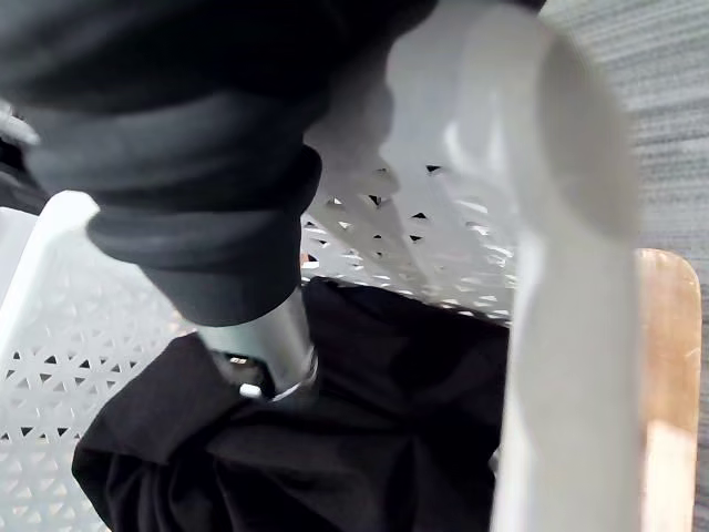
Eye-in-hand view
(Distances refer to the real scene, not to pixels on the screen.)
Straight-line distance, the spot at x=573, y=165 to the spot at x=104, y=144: 4.4 in.
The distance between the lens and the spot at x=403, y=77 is 3.3 in.
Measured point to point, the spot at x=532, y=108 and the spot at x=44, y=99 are 4.2 in apart.
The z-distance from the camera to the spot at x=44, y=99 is 2.8 in.
